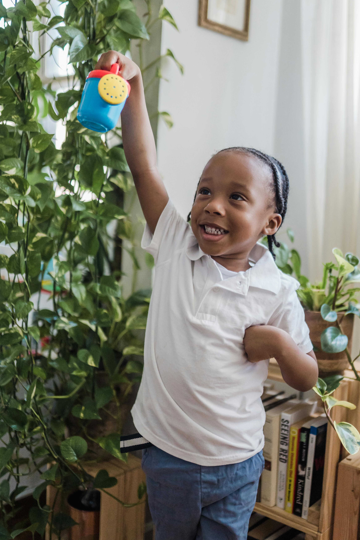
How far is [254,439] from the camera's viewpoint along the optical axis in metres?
0.95

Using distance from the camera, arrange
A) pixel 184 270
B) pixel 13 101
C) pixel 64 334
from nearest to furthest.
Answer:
pixel 184 270
pixel 13 101
pixel 64 334

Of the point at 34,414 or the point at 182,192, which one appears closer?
the point at 34,414

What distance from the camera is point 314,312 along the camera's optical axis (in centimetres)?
119

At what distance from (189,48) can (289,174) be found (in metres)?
0.50

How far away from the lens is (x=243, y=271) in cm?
96

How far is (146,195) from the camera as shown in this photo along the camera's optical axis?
1005 mm

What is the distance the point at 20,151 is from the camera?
1.14 m

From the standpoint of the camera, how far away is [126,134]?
38.9 inches

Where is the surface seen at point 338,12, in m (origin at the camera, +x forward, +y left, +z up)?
(1.42, -0.43, 0.70)

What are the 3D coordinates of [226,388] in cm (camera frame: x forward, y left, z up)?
(90, -8, -20)

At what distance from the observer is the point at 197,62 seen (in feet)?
4.66

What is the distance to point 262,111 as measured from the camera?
5.32ft

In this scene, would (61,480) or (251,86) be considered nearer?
(61,480)

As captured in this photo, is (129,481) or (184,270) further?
(129,481)

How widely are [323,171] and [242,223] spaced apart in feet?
2.44

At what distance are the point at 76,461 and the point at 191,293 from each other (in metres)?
0.60

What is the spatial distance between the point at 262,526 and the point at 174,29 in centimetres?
129

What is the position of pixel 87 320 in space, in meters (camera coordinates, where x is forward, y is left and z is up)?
(1.31, 0.23, -0.13)

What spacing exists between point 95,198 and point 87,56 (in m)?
0.42

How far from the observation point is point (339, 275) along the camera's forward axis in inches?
45.3

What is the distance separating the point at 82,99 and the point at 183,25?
69 cm

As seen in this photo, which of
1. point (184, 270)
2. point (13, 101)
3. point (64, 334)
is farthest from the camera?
point (64, 334)
